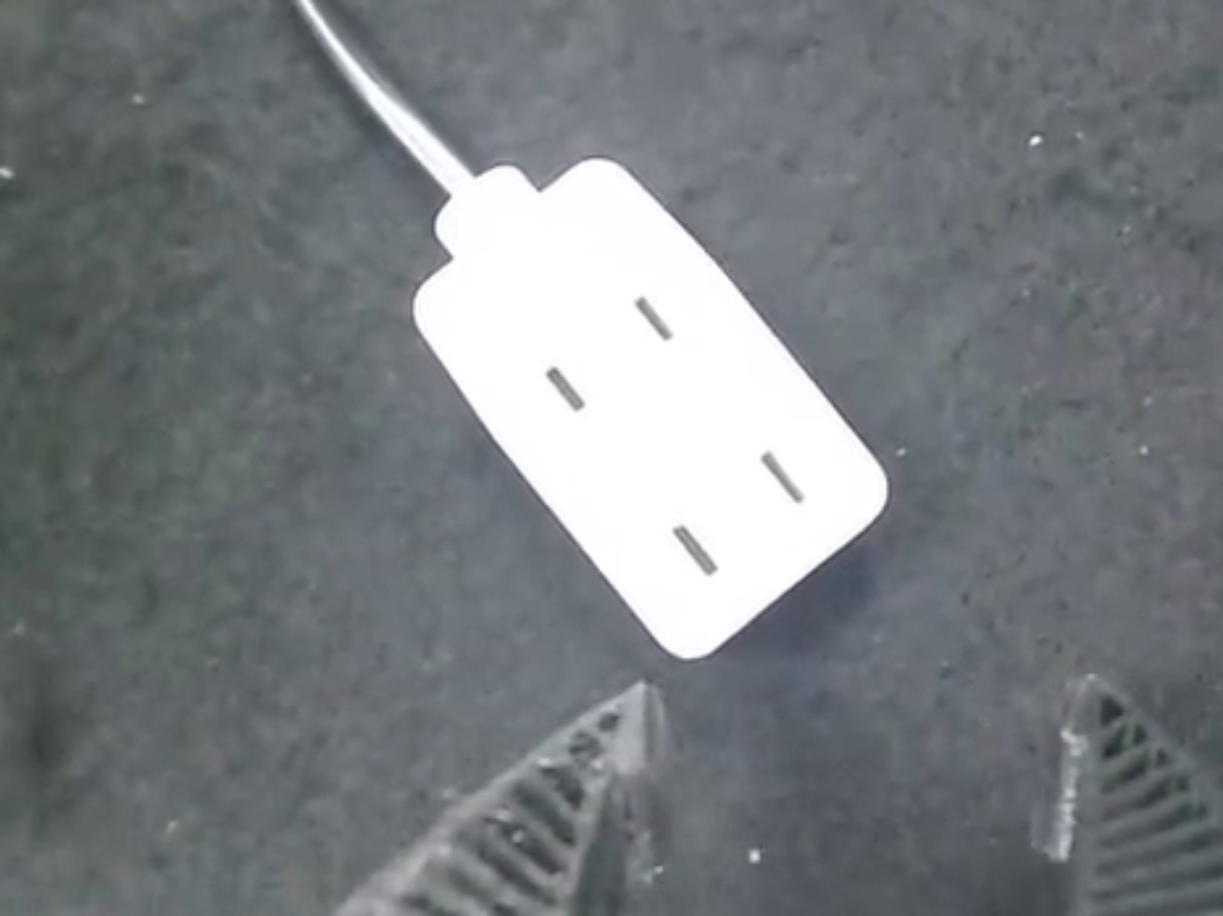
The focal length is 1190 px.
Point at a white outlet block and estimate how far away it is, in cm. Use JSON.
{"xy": [650, 406], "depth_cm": 12.4}
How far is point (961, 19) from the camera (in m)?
0.145
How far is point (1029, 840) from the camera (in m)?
0.148
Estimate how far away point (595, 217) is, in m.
0.125
